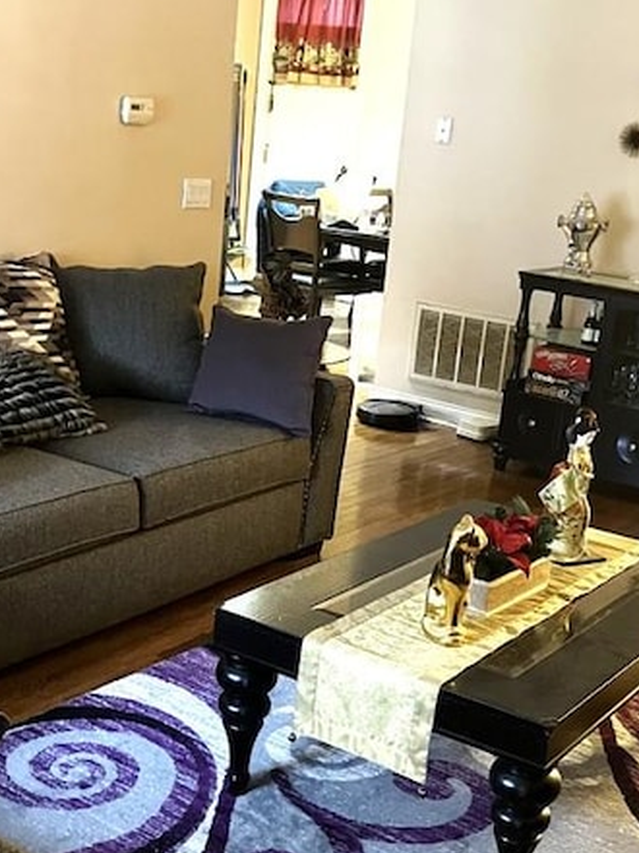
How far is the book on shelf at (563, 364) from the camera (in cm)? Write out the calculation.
Edges: (530, 359), (590, 370)
Actual span ~ 25.8 cm
Span in the image = sqrt((590 - 530)**2 + (370 - 359)**2) = 61 px
Focal length ~ 1280 px
Distance = focal length * actual span / span in the image = 1280 * 25.8 / 61 = 541.4 cm
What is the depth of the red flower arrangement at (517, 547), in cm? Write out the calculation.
Edges: (496, 506), (496, 581)
Actual span ~ 15.9 cm
Span in the image = 581 - 506 = 75 px
Distance = focal length * actual span / span in the image = 1280 * 15.9 / 75 = 271.4 cm
